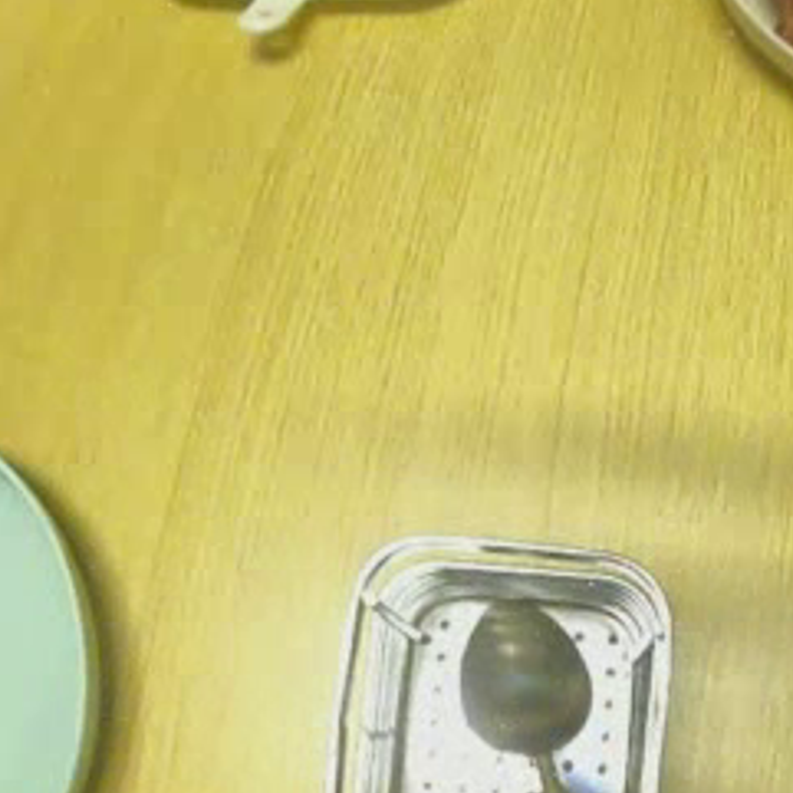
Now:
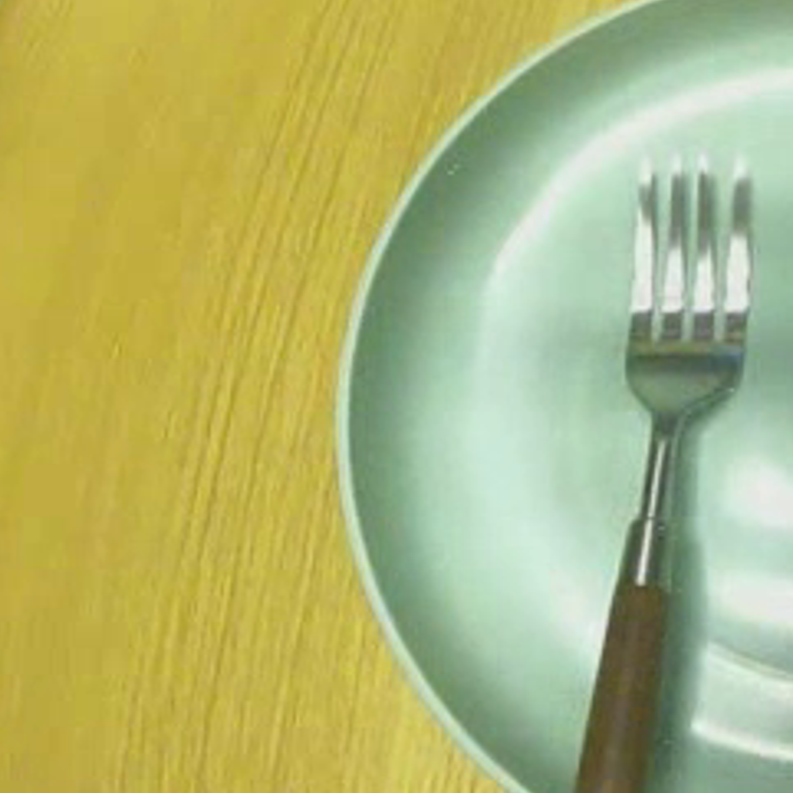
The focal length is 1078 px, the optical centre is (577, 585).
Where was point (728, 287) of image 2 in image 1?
out of view
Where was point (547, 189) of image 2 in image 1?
out of view
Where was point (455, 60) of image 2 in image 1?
out of view
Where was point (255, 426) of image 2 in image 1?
out of view
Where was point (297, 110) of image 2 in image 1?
out of view
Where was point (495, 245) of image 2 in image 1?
out of view
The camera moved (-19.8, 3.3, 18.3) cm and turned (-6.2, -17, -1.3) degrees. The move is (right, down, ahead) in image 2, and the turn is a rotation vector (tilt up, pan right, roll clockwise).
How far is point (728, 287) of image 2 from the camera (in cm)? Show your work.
Same point in image 1: out of view, so can't triangulate
Depth ~ 21.7 cm
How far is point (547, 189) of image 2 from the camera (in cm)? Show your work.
Same point in image 1: out of view, so can't triangulate
Depth ~ 22.4 cm
